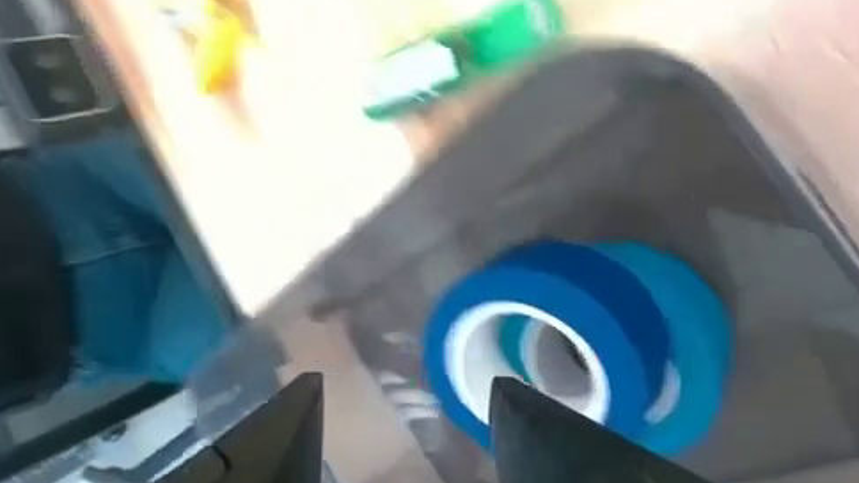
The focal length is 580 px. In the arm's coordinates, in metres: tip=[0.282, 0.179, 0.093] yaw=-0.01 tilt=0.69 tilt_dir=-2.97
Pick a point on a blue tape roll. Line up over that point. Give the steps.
Blue tape roll: pixel (556, 285)
Where the gripper would land: (516, 306)
Offset right in the picture: about 0.008 m
Offset up in the picture: about 0.008 m
Picture right, in the arm's axes = (cos(yaw), sin(yaw)) = (cos(-0.01), sin(-0.01)) = (1.000, -0.010)
Picture up, in the arm's axes = (-sin(yaw), cos(yaw)) = (0.010, 1.000)
Move = offset right * picture right + offset up * picture up = 0.008 * (1.000, -0.010) + 0.008 * (0.010, 1.000) = (0.008, 0.008) m
Target = tip + move = (0.282, 0.179) + (0.008, 0.008) = (0.290, 0.187) m
Distance to move = sqrt(0.008^2 + 0.008^2) = 0.011 m
Already lined up (within 0.02 m)? 0.011 < 0.02, so yes
